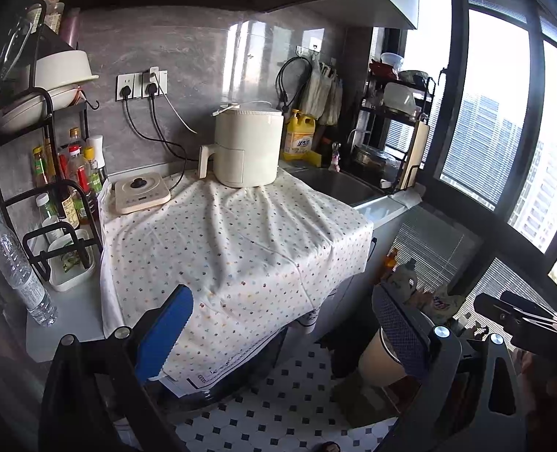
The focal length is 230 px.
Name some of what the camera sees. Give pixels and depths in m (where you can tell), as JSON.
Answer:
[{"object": "clear water bottle", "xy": [19, 270]}, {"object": "black wire rack", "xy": [50, 187]}, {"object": "yellow detergent jug", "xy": [300, 138], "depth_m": 0.976}, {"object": "cream air fryer", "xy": [245, 146], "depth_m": 0.643}, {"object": "bench", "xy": [72, 311]}, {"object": "small flat cream appliance", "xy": [142, 191], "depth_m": 0.590}]

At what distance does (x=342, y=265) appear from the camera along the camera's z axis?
61.1cm

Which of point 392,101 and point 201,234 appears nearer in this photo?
point 201,234

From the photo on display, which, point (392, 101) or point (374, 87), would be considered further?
point (374, 87)

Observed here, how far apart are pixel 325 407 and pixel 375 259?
0.841 meters

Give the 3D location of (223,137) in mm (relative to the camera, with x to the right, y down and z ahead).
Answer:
(-171, -273, 643)

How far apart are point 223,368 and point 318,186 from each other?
2.820 ft

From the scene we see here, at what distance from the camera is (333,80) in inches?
35.02

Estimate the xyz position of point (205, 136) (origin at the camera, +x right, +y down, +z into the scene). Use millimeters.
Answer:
(-282, -343, 788)

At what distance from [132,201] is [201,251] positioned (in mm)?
288

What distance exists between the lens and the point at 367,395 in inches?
28.00

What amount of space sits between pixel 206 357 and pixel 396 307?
1.462 ft

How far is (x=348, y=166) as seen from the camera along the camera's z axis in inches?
39.76

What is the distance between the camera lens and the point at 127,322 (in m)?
0.288

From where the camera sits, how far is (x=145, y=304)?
32.6 cm

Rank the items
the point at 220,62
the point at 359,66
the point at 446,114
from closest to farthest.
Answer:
the point at 220,62, the point at 446,114, the point at 359,66

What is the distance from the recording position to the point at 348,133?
102.6 cm

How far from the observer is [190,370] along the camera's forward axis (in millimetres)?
388
